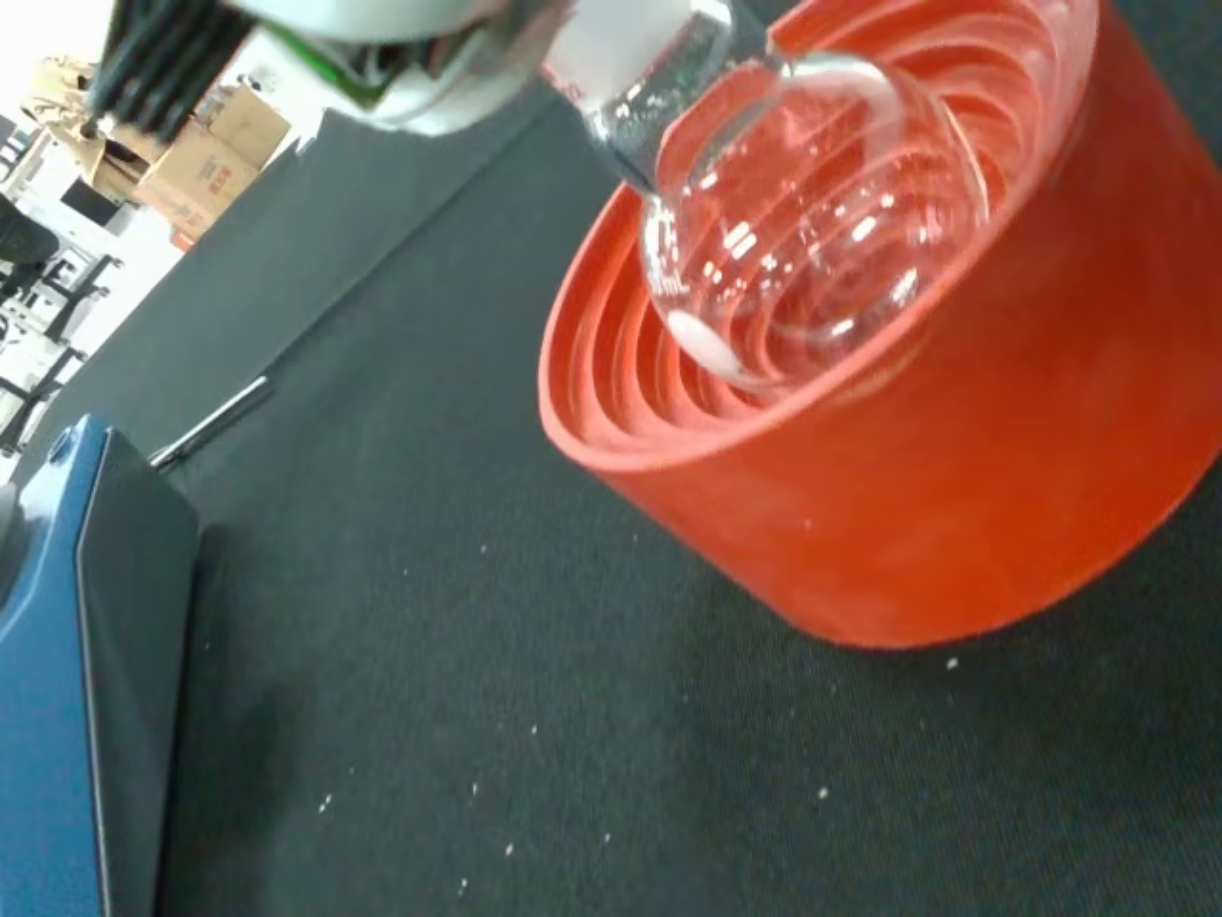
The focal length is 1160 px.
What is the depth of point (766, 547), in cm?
15.7
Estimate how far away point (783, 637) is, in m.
0.188
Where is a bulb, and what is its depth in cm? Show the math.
Position in the image: (821, 195)
Edges: (668, 327), (925, 90)
Size in pixels = sqrt((925 - 668)^2 + (327 - 90)^2) = 350 px
Actual size ≈ 4.7 cm
Distance from the camera = focal length * actual size / size in pixels = 1160 * 4.7 / 350 = 15.6 cm
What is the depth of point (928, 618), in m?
0.161
